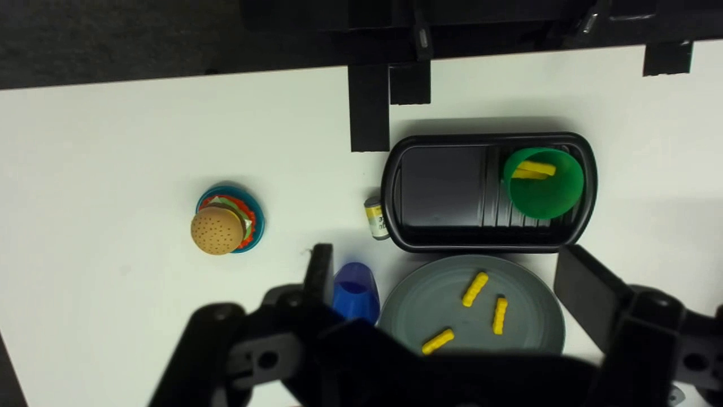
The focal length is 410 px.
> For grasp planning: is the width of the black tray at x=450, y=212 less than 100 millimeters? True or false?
False.
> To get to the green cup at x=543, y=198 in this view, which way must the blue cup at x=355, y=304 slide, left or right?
right
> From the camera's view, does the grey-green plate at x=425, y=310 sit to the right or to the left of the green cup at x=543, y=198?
left
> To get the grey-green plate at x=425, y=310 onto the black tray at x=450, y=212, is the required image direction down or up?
up
